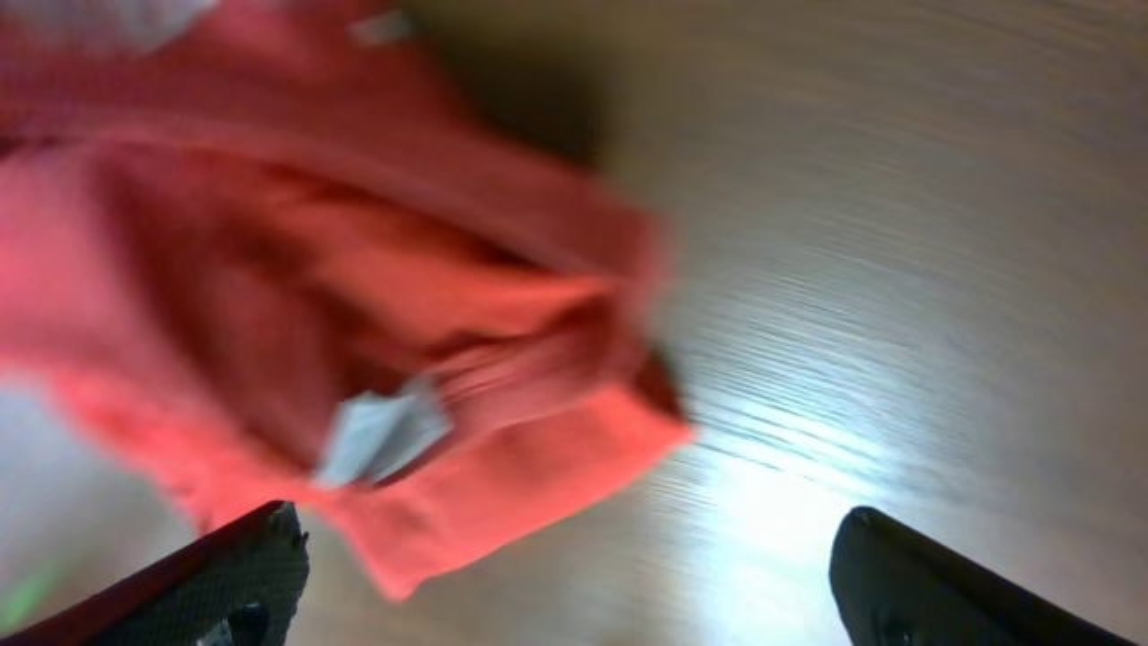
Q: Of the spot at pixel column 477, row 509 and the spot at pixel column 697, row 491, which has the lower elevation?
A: the spot at pixel column 697, row 491
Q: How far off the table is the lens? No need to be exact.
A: 7 inches
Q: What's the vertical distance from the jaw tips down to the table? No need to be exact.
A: 5 inches
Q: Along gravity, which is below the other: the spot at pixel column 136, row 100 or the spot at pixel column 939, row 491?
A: the spot at pixel column 939, row 491
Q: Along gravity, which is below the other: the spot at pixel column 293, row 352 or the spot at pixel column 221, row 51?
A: the spot at pixel column 221, row 51
